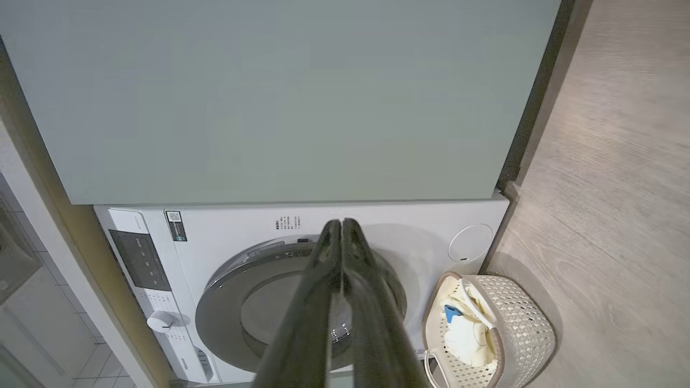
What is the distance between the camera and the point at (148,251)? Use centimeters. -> 48.7cm
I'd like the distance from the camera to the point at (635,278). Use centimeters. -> 36.1cm
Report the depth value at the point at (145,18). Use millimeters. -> 322mm
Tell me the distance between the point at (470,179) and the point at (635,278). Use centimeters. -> 28.0cm
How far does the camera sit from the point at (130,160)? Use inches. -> 15.7in
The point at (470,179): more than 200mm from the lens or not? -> Yes
